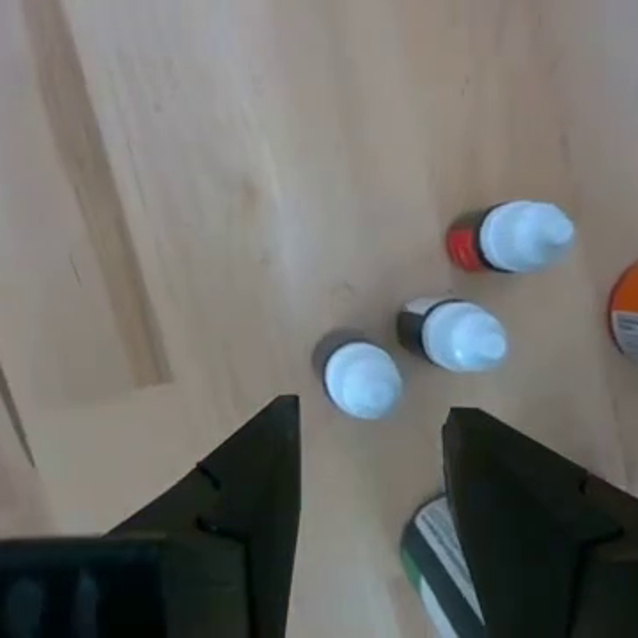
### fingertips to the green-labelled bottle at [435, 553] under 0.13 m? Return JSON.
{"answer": true}

